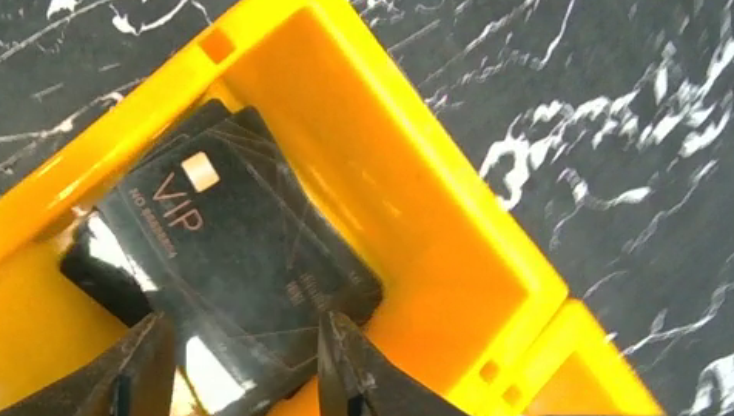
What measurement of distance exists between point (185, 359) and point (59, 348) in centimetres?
4.1

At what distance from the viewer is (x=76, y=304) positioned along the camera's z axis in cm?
20.4

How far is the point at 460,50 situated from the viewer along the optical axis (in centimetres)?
28.2

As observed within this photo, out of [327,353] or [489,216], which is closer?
[327,353]

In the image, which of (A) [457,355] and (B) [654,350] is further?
(B) [654,350]

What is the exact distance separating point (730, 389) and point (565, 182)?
0.139 m

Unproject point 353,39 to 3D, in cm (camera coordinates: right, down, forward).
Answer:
(-0.4, -4.1, 16.8)

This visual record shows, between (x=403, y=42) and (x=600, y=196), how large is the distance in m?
0.115

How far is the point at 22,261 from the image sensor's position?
196 millimetres

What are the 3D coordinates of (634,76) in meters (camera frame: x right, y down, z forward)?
(0.119, -0.059, 0.325)

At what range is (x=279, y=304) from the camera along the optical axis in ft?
0.739

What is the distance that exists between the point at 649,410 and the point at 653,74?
0.581ft

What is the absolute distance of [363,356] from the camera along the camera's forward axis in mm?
112

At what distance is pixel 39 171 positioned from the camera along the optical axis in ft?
0.442

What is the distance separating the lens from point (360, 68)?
0.553 ft

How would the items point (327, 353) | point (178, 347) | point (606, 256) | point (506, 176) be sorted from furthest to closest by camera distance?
point (606, 256) > point (506, 176) > point (178, 347) > point (327, 353)

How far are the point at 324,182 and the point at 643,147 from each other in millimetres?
167

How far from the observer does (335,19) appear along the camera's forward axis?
166mm

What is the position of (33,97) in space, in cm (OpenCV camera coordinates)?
(-10.8, -3.6, 20.5)

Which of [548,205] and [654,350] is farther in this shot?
[654,350]

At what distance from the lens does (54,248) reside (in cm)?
20.1

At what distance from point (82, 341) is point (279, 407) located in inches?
2.80

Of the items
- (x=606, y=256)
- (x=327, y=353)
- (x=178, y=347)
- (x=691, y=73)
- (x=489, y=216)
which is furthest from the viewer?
(x=691, y=73)
